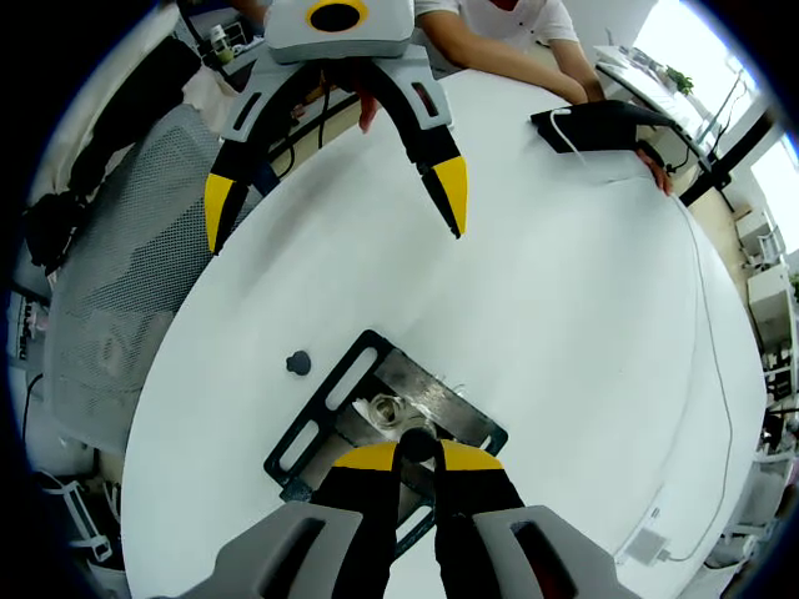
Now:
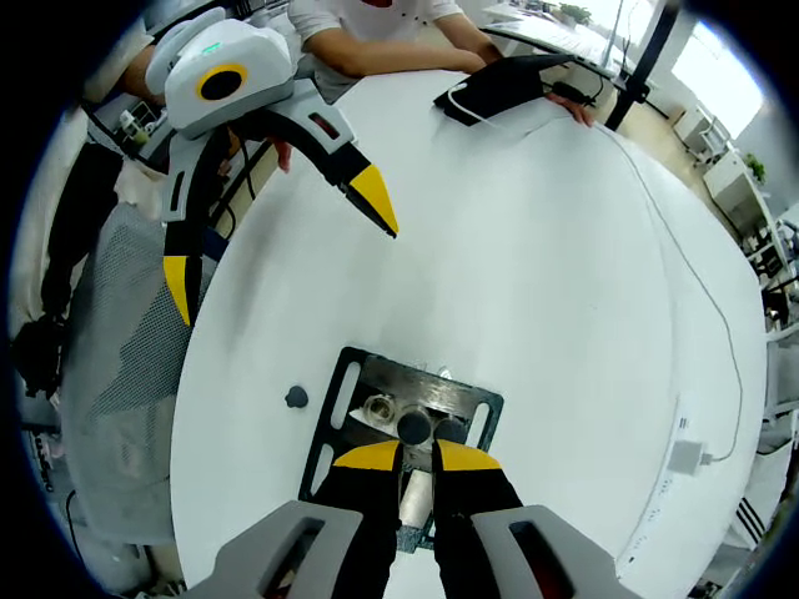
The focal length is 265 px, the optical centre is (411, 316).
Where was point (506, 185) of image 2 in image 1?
[577, 224]
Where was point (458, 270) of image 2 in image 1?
[507, 292]
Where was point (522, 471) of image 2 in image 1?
hidden
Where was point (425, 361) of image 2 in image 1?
[445, 372]
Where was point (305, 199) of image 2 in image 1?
[374, 165]
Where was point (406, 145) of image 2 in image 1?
[492, 148]
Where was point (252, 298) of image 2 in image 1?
[287, 246]
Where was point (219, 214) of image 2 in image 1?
[279, 151]
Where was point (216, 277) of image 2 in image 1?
[256, 212]
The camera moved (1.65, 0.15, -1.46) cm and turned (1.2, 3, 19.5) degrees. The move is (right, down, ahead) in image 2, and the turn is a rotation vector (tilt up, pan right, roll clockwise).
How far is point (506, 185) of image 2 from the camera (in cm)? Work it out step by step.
In image 1: (577, 224)
Lens distortion: too large to triangulate
Estimated depth: about 25.1 cm
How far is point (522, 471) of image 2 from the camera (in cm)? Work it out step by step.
In image 1: hidden, so can't triangulate
Estimated depth: about 18.5 cm
